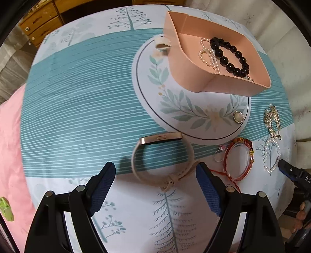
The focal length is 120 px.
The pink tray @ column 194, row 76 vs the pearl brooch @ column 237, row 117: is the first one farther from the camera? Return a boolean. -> false
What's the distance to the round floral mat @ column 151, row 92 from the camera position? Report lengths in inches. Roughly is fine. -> About 6 in.
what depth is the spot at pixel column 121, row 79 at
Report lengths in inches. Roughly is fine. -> About 6 in.
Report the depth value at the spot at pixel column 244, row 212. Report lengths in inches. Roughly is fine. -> It's roughly 5 in from the lens.
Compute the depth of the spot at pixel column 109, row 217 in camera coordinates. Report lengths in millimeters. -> I'd estimate 115 mm.
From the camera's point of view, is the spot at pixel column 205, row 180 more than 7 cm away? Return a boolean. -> true
